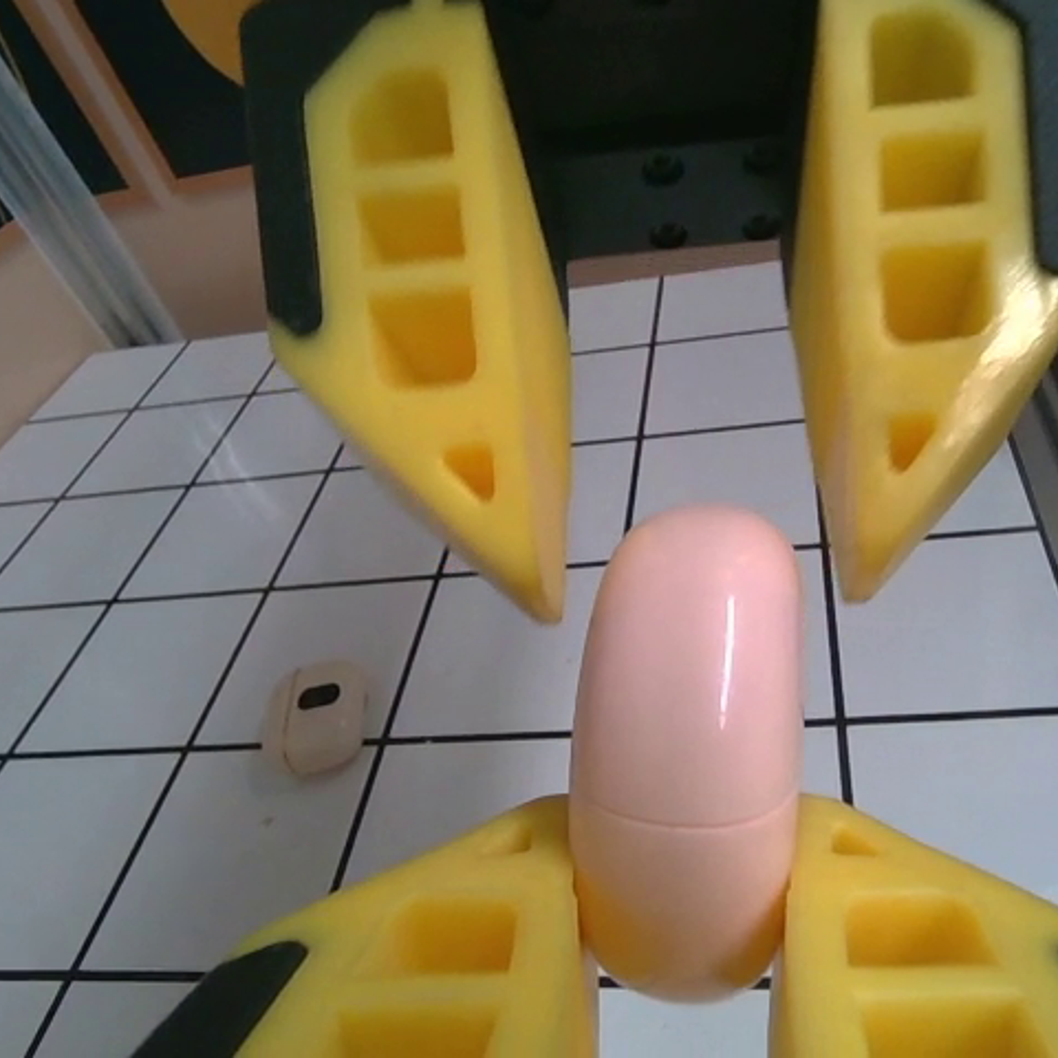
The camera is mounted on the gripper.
> I'd like to know the width of the charging case.
approx. 1.9 cm
> please estimate depth for the charging case
approx. 6.9 cm
> longest dimension the charging case
approx. 4.2 cm
